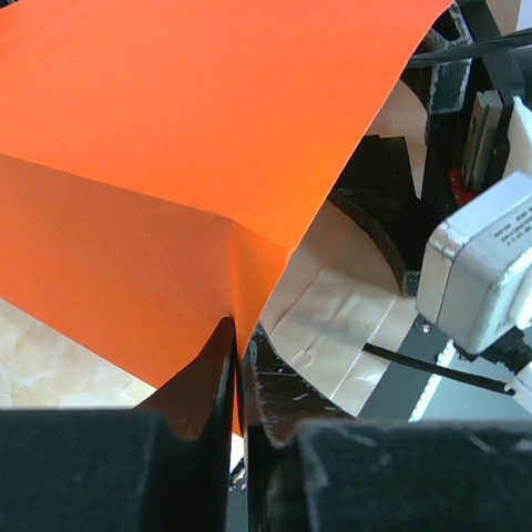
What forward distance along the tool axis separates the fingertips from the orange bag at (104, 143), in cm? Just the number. 3.6
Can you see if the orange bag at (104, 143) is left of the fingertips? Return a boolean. true
